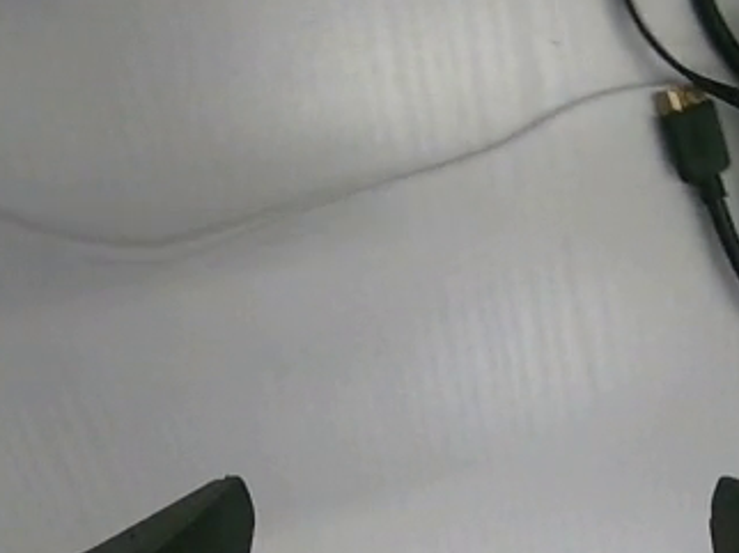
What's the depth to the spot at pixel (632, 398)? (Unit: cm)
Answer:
around 27.3 cm
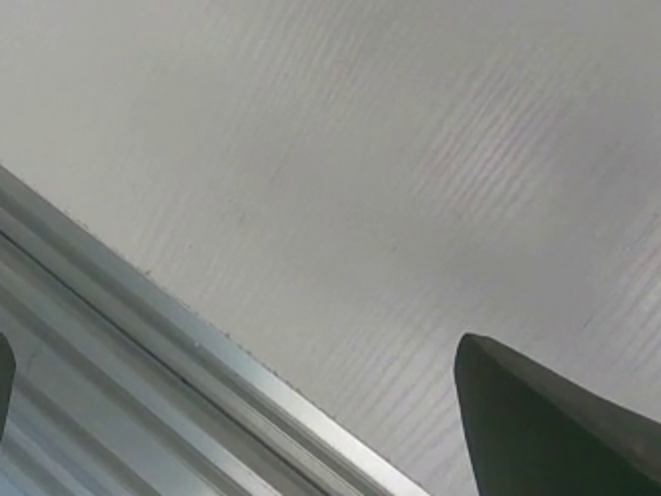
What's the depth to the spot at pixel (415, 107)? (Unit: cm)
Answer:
around 29.3 cm
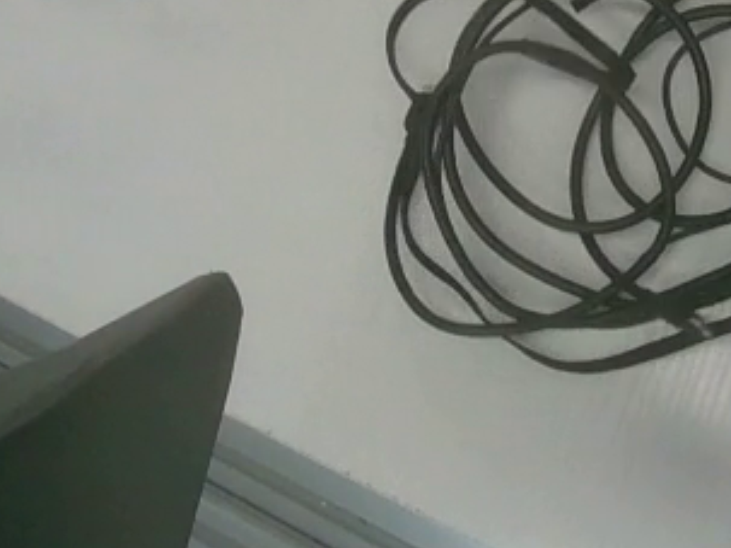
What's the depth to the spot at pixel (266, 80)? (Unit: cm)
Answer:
around 49.0 cm
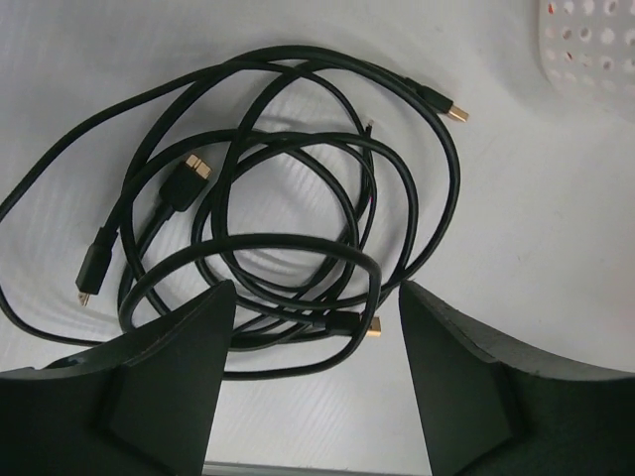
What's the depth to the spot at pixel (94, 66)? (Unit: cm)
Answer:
around 15.4 cm
